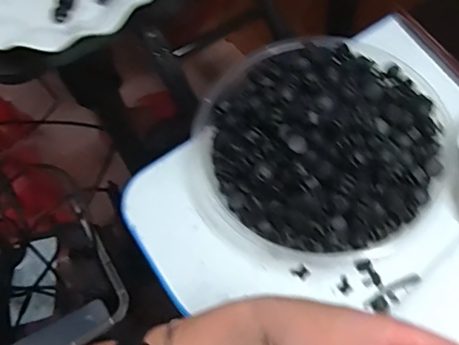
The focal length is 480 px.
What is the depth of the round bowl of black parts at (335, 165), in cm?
44.2
